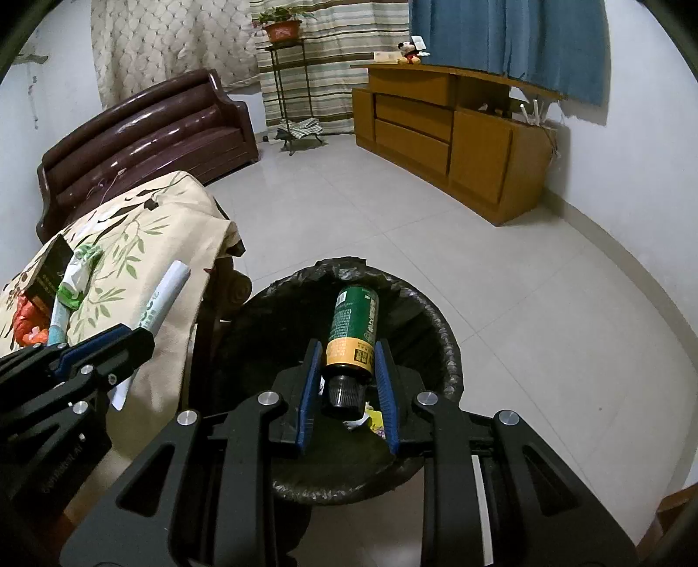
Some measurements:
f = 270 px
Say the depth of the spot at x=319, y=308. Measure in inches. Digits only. 12.5
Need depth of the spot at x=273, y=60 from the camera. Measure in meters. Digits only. 1.562
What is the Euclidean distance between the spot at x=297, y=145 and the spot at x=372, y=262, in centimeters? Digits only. 162.5
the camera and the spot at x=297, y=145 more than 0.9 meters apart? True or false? true
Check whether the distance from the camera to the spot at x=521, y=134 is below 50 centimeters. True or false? false
